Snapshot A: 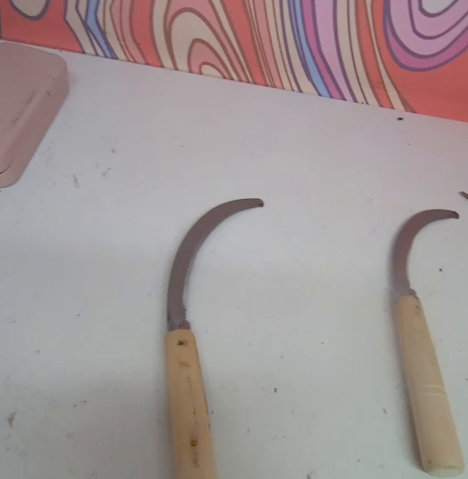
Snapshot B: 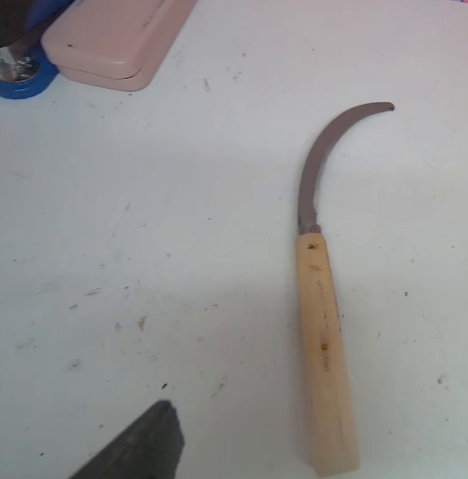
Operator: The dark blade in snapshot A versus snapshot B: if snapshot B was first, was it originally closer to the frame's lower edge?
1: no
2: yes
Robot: 1: no
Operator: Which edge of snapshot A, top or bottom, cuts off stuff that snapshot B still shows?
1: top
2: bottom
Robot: 2: bottom
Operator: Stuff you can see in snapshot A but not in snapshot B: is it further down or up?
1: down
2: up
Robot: 2: up
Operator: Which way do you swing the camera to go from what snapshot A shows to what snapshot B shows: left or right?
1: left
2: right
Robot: 1: left
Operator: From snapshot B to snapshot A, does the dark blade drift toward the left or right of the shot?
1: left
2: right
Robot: 1: left
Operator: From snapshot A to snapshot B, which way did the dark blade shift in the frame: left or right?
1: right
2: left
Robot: 1: right
